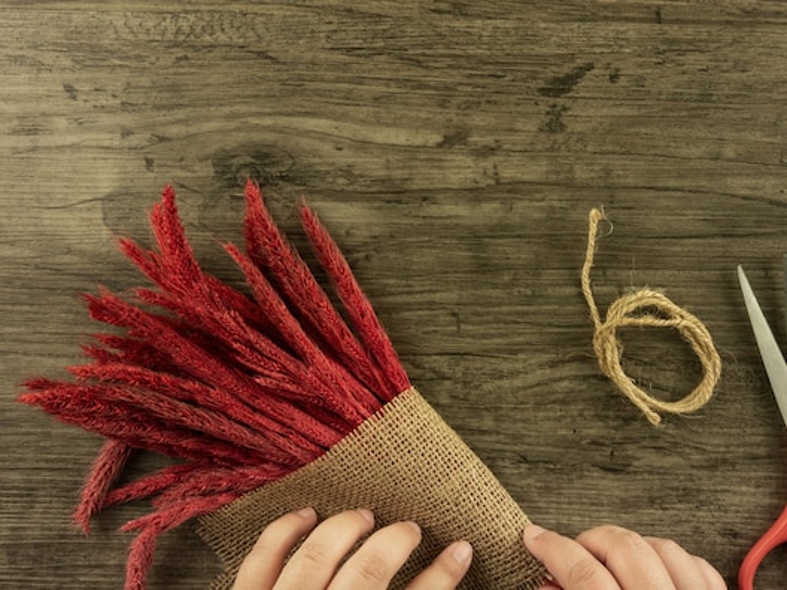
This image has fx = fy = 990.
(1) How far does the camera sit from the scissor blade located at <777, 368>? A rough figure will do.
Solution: 18 inches
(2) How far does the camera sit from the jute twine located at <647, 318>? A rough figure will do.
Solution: 18 inches
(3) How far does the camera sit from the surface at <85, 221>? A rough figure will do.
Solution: 18 inches
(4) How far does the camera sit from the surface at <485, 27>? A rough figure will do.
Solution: 18 inches
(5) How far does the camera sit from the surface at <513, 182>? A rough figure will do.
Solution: 18 inches
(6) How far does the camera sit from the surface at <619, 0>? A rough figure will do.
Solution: 18 inches
